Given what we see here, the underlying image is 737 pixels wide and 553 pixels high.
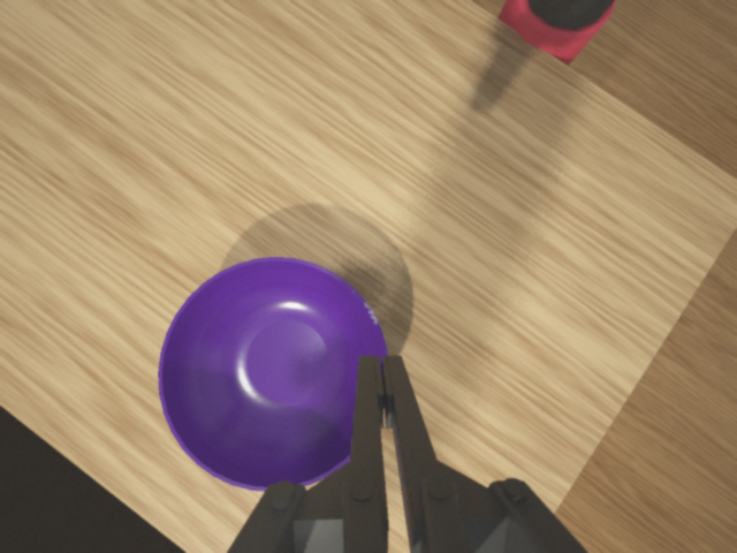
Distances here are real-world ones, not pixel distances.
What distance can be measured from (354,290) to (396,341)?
0.233ft

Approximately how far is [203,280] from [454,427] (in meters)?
0.248

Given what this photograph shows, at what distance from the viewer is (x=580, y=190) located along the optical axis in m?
0.298

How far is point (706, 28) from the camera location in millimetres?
1323

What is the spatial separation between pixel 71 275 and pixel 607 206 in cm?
47.2

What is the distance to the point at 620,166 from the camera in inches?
11.84

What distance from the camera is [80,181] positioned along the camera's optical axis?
0.294 metres

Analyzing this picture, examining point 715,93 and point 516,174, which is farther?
point 715,93

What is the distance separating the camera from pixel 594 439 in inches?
11.03

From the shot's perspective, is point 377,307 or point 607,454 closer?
point 377,307

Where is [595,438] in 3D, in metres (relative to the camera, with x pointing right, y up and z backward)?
(0.191, -0.136, -0.280)

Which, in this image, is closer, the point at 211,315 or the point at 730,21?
the point at 211,315

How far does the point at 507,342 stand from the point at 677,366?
1388mm

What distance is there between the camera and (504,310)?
0.947ft

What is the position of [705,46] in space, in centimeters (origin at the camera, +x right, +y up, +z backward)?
(132.9, 90.7, -131.6)

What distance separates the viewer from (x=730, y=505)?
1170mm

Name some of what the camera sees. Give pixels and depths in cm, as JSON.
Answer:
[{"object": "bowl", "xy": [267, 371], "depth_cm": 27.8}]

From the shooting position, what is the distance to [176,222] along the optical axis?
0.957ft
